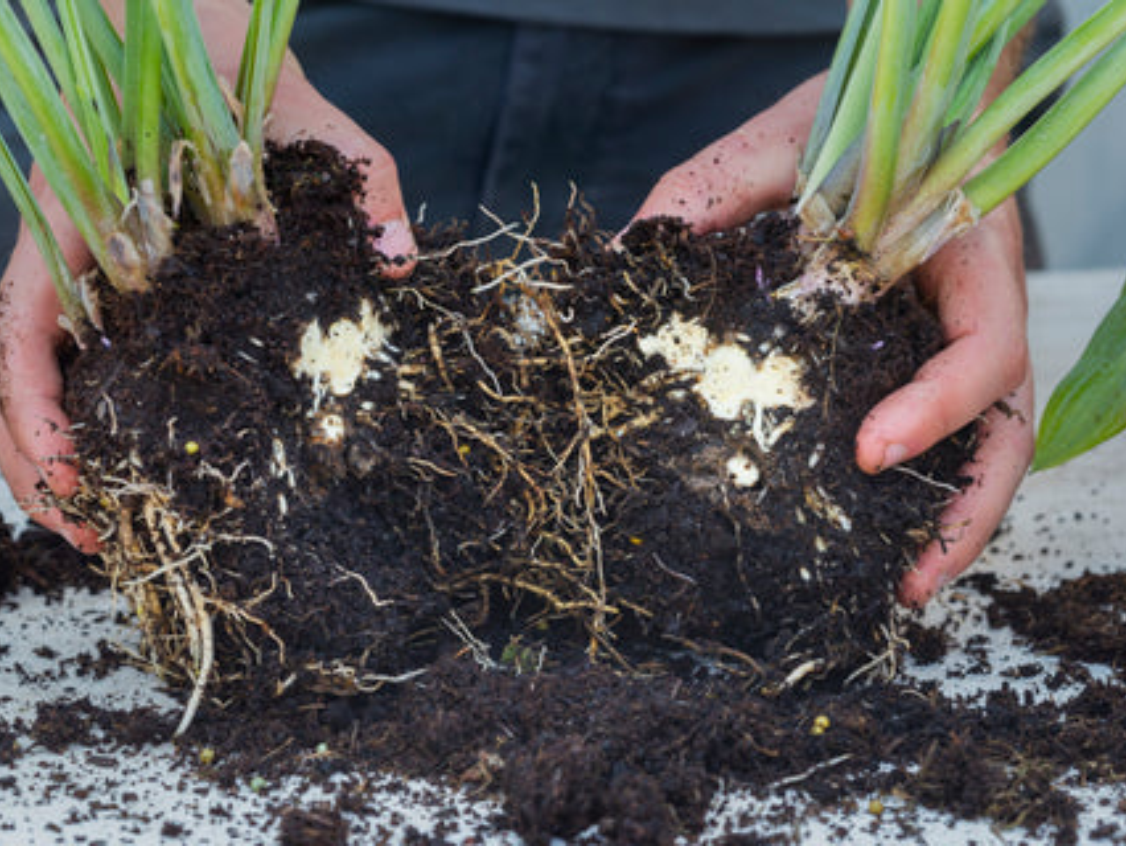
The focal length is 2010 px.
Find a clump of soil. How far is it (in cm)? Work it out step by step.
Location: (495, 456)
Endpoints: (83, 440), (963, 479)
Span in pixels = √((963 - 83)² + (479 - 440)²) = 881 px
True span ≈ 25.0 cm
Depth = focal length × true span / span in pixels = 2010 × 25.0 / 881 = 57.0 cm
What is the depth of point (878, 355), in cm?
57.2
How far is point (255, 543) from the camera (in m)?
0.554
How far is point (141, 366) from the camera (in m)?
0.548
